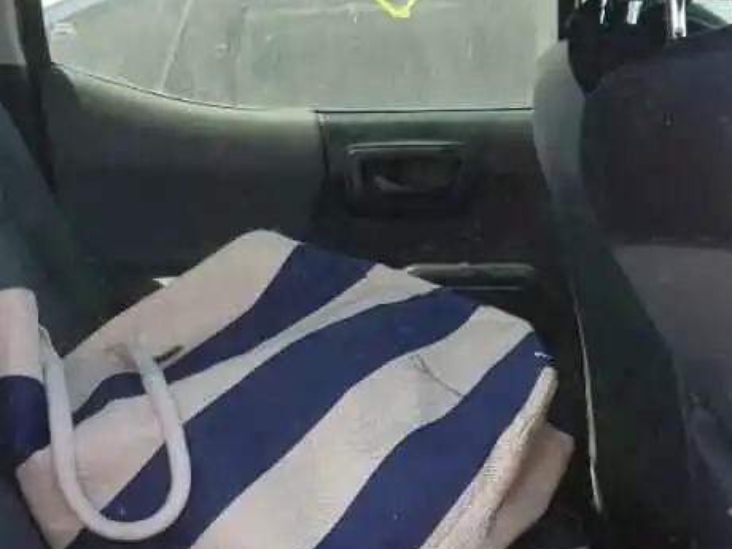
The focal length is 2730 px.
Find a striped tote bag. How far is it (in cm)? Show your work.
Position in the image: (274, 457)
Edge pixels: (18, 473), (568, 441)
Apparent span = √((568 − 18)² + (473 − 441)²) = 551 px
Actual span ≈ 41.3 cm
Distance from the camera = focal length × actual span ÷ apparent span = 2730 × 41.3 ÷ 551 = 204.6 cm
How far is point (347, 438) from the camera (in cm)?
204.7
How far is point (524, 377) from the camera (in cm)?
214.8
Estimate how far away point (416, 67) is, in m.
3.058
